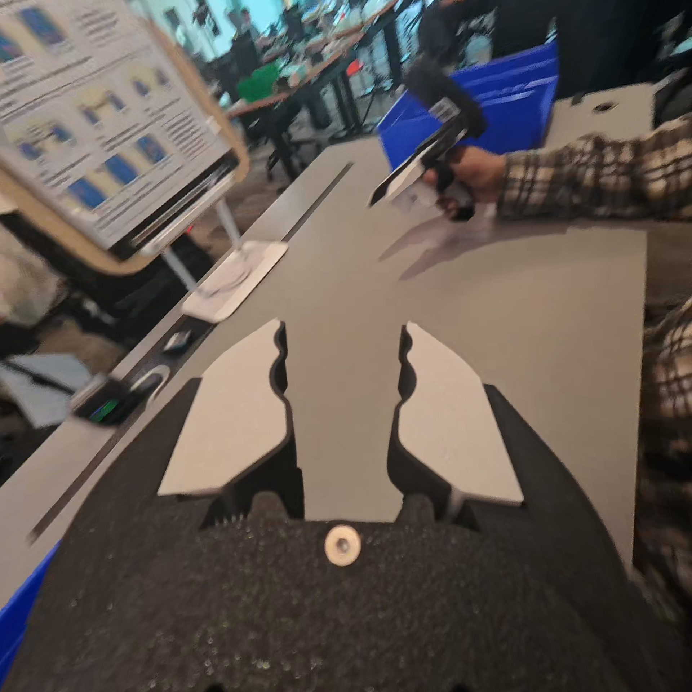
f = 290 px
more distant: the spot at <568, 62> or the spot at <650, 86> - the spot at <568, 62>
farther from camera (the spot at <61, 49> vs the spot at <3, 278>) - the spot at <3, 278>
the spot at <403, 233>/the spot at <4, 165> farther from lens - the spot at <403, 233>
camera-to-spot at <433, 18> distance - 3210 millimetres
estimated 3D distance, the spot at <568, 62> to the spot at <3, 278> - 2140 millimetres
